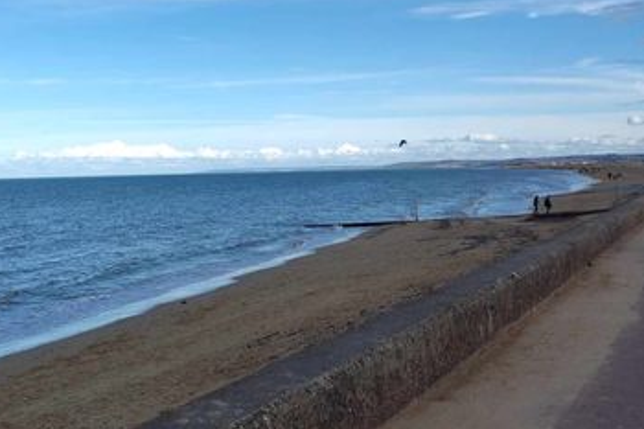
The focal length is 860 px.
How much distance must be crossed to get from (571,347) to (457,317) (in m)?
1.32

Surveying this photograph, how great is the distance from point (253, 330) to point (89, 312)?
6.31 metres

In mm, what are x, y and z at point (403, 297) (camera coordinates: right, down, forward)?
(1290, 1307, 13977)

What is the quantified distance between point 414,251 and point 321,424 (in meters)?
19.9

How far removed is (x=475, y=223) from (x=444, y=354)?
27.2 m

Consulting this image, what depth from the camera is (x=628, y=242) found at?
587 inches

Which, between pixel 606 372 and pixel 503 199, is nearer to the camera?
pixel 606 372

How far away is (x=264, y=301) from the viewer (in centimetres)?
1633

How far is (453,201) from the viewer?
204 ft

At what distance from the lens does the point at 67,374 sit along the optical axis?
1093 centimetres

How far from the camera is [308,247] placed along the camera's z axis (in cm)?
3070

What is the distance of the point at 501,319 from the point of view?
707 centimetres

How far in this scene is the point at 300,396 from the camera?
3952 mm

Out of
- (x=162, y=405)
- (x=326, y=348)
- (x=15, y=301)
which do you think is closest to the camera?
(x=326, y=348)

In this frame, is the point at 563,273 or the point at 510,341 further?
the point at 563,273

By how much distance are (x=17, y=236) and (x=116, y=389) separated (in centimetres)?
3411

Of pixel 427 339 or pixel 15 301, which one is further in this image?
pixel 15 301

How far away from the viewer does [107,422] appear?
7.96 m

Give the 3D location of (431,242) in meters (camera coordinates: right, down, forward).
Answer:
(3.25, 0.81, 26.24)

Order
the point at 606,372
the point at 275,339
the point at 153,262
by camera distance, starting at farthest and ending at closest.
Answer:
the point at 153,262
the point at 275,339
the point at 606,372

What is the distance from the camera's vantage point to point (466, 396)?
17.7 feet

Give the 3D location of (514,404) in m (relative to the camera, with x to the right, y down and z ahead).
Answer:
(1.12, 1.11, 5.25)

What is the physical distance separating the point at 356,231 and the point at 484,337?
102 feet
